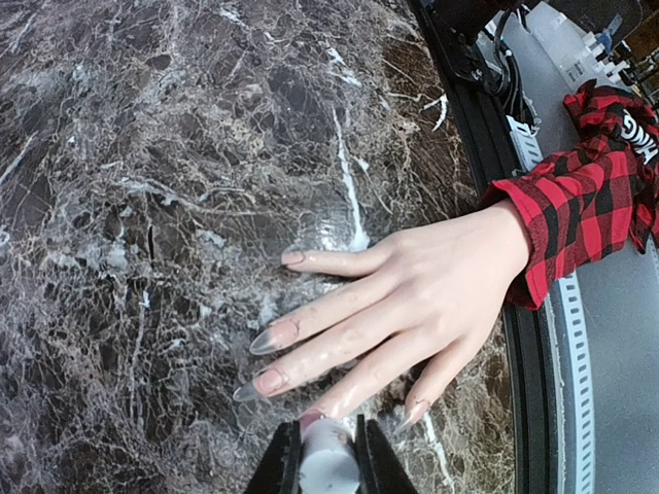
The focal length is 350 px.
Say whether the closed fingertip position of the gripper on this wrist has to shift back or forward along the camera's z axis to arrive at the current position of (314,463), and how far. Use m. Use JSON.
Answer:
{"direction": "back", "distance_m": 0.024}

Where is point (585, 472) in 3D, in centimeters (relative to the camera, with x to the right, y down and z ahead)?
(24.7, 20.9, 21.8)

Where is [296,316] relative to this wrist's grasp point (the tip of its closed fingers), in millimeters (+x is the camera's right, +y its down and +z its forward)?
(-13, -26, 54)

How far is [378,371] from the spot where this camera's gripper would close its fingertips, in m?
0.07

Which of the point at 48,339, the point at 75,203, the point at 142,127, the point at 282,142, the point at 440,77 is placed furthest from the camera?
the point at 440,77

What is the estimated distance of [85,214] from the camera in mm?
153

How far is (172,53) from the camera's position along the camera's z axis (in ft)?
0.66

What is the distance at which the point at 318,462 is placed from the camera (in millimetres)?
68

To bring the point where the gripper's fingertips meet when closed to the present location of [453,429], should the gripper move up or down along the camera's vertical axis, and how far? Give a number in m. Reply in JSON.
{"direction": "down", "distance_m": 0.058}

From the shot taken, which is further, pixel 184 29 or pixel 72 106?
pixel 184 29

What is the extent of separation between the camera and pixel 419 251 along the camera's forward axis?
0.609 feet

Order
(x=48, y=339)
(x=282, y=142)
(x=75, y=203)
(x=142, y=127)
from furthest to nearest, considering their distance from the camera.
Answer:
(x=282, y=142), (x=142, y=127), (x=75, y=203), (x=48, y=339)

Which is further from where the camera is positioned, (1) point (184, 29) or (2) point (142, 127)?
(1) point (184, 29)

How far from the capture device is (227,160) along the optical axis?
0.627ft

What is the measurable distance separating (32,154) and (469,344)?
271 millimetres

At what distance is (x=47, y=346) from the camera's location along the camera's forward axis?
12.8 cm

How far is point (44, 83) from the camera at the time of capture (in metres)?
0.16

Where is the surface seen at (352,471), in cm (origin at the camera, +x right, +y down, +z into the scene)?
(0.7, 4.6, 6.3)

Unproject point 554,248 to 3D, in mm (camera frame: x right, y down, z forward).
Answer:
(172, 0, 221)

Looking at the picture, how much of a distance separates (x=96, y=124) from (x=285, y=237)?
131 mm

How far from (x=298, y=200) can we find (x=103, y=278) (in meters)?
0.11

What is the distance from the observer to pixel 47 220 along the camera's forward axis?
0.14 meters

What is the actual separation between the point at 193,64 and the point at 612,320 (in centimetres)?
46.3

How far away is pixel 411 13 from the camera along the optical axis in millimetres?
328

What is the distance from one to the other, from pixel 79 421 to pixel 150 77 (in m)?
0.20

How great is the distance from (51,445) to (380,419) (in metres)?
0.17

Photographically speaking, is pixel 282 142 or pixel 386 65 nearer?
pixel 282 142
